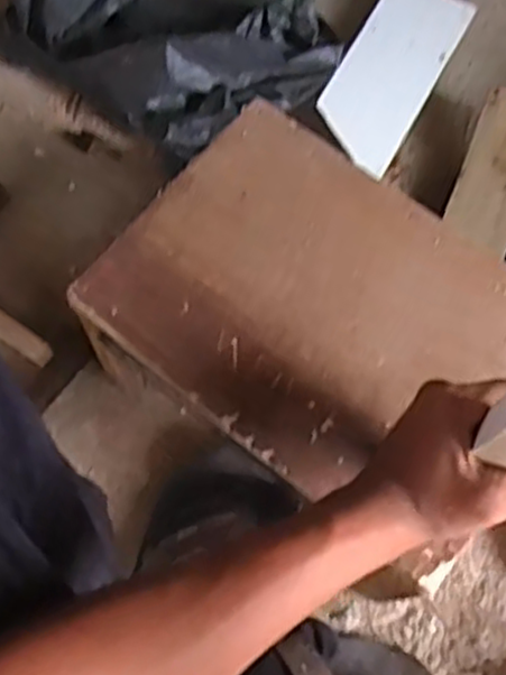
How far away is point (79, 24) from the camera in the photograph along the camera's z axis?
2.771 feet

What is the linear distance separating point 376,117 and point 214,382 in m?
0.424

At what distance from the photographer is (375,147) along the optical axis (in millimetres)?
842

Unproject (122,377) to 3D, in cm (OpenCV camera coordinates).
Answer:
(-12.4, 3.8, 75.8)

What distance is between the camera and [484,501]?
416mm

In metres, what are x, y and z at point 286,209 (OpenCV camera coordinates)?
(0.025, -0.096, 0.596)

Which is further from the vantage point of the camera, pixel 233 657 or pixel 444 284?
pixel 444 284

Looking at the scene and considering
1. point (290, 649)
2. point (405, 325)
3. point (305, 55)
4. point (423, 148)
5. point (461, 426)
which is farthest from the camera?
point (423, 148)

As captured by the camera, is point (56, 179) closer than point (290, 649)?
No

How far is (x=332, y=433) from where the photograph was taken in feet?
1.790

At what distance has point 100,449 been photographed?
0.742 m

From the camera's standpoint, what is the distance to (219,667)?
0.379 metres

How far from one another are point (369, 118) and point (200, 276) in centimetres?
36.4

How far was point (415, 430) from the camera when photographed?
0.448 m

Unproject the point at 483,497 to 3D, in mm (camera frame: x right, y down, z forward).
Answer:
(116, 81, 416)

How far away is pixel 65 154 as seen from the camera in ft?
2.822

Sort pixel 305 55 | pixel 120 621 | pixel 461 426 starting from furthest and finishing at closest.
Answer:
pixel 305 55
pixel 461 426
pixel 120 621

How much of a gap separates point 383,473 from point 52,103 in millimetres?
640

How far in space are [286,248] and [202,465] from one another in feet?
0.717

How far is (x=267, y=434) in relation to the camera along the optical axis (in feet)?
1.790

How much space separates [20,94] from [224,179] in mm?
417

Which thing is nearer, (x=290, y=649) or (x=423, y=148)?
(x=290, y=649)

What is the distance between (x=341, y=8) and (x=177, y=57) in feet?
0.825
